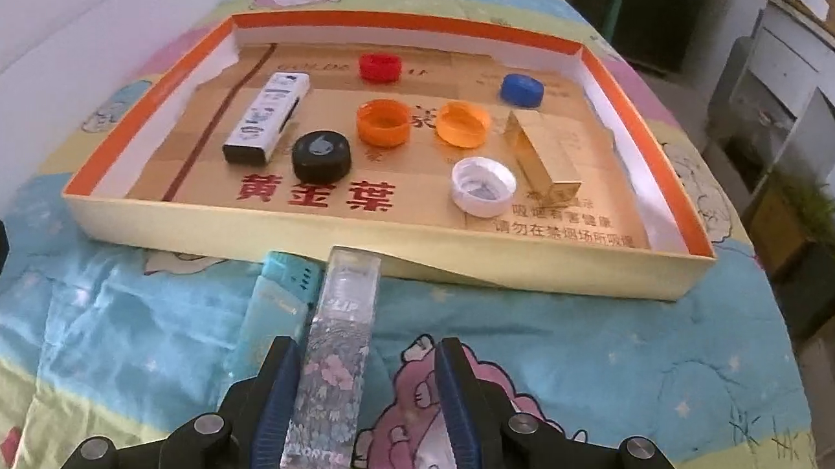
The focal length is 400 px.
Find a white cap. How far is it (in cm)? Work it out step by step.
Position in the image: (483, 184)
Endpoints: (451, 174), (511, 199)
Apparent size = √((511 − 451)² + (199 − 174)²) = 65 px
True size ≈ 3.0 cm
Depth = focal length × true size / apparent size = 400 × 3.0 / 65 = 18.5 cm
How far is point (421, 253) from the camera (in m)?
0.14
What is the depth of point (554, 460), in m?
0.06
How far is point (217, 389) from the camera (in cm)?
12.8
